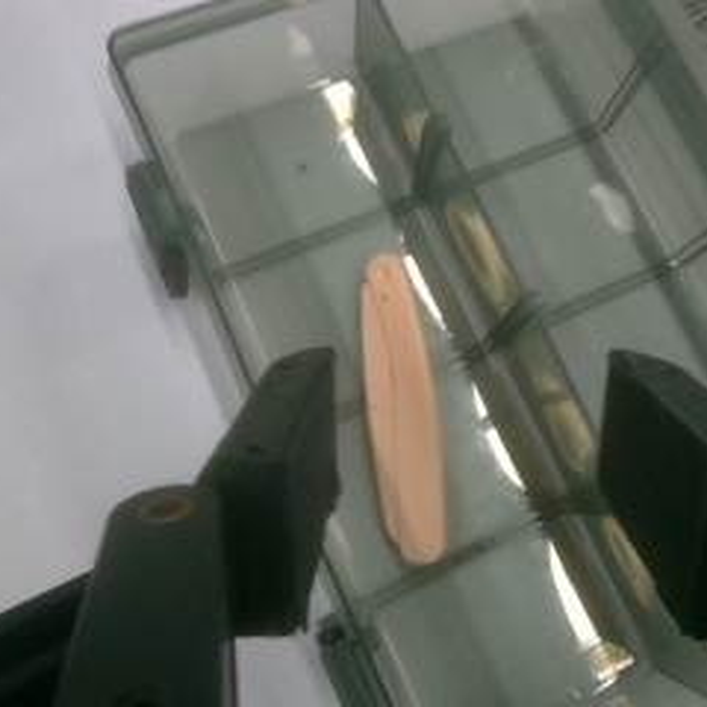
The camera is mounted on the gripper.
**To pick up the tan plastic strip at column 402, row 405, how wide is it across (inches)? Number only.**
0.7

**How long is the tan plastic strip at column 402, row 405, measured along its longest visible side (inches)? Number only.**
3.2

**Depth of the tan plastic strip at column 402, row 405 from the viewer (inches)? Number only.**
6.5

